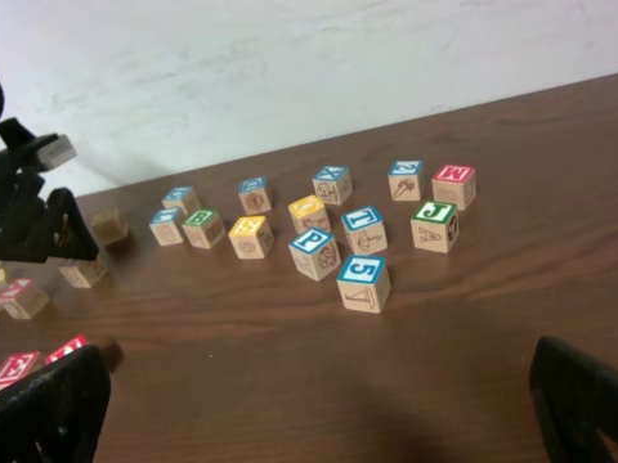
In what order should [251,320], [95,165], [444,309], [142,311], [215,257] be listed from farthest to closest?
[95,165] → [215,257] → [142,311] → [251,320] → [444,309]

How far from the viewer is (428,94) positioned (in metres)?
0.569

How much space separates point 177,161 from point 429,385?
1.681 feet

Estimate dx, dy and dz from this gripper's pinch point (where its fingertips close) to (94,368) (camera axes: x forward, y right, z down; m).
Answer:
(-0.008, -0.045, -0.006)

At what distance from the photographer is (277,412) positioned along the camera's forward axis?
26.7 cm

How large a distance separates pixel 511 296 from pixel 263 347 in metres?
0.183

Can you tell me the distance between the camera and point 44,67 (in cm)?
56.4

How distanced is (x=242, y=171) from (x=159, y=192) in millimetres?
128

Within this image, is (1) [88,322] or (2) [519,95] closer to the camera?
(1) [88,322]

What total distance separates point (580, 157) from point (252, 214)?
34.4cm

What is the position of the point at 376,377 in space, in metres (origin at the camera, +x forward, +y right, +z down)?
(0.268, 0.043, 0.094)

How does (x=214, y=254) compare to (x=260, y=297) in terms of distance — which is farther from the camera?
(x=214, y=254)

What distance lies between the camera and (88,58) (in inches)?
21.87

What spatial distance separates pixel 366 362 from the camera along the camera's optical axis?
0.279m

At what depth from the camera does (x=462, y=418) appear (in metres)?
0.232

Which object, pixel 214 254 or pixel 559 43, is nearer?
pixel 214 254

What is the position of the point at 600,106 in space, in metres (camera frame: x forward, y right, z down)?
(0.481, 0.341, -0.147)

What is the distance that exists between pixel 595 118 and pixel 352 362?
0.403 metres

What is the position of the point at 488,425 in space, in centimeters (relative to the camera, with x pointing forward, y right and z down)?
(22.5, 9.8, 10.5)

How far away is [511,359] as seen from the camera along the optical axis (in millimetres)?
254

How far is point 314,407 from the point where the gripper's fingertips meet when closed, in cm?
18.4

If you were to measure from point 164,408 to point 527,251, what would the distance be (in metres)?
0.295

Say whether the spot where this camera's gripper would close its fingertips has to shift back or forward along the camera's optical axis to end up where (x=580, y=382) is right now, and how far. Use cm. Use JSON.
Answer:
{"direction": "back", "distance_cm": 1.7}

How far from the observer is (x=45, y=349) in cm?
37.8

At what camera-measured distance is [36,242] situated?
0.357 metres

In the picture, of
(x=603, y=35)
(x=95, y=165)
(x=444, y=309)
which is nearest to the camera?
(x=444, y=309)

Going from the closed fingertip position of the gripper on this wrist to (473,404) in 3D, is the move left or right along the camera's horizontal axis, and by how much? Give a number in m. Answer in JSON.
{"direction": "right", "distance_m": 0.093}
